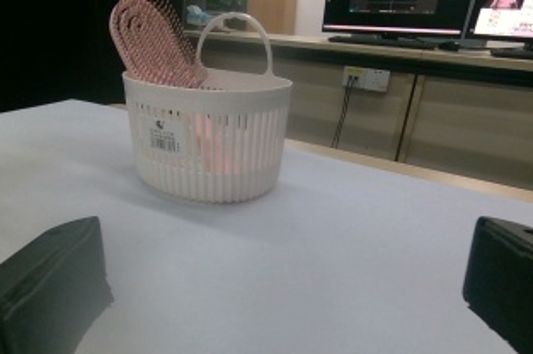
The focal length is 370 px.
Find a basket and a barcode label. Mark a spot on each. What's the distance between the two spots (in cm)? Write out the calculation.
Basket: at (208, 130), depth ~ 29.7 cm
Barcode label: at (166, 131), depth ~ 30.5 cm
Offset in the image plane ~ 3.6 cm
Depth offset = 30.5 - 29.7 = 0.8 cm
Distance = sqrt(offset in the image plane**2 + depth offset**2) = sqrt(3.6**2 + 0.8**2) = 3.7 cm
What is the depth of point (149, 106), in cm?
30.5
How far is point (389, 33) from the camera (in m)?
1.654
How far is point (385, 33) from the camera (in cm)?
166.2
